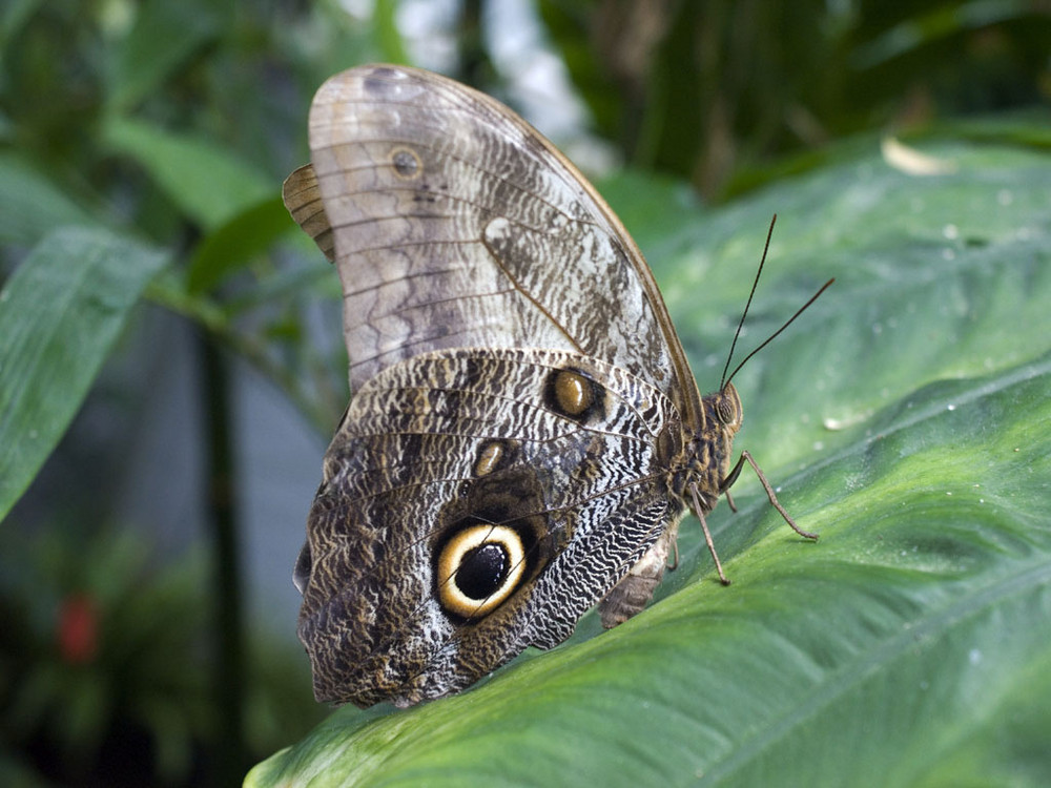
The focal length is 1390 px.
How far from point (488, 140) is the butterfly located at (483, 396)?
approx 4.0 cm
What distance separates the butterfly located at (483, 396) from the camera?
22.0 cm.
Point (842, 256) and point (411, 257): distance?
About 9.7 cm.
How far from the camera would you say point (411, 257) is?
Roughly 20.7 cm from the viewpoint.
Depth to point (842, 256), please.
26.5 cm or so.
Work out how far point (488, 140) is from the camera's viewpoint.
That's 20.8 cm.
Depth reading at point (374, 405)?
Looks like 21.4 cm.
